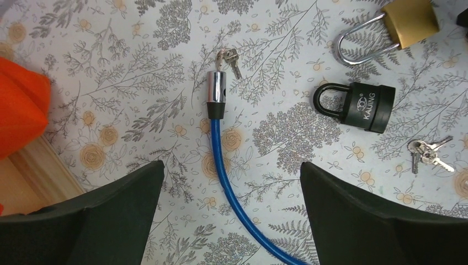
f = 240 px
the black padlock at (367, 105) distance from fingertips = 0.211m
axial distance tip to the key at (231, 56) = 0.201m
the brass padlock at (408, 15) offset from fingertips along pointing direction = 0.205m
the brass padlock at (408, 15) side relative to gripper (left/right) = right
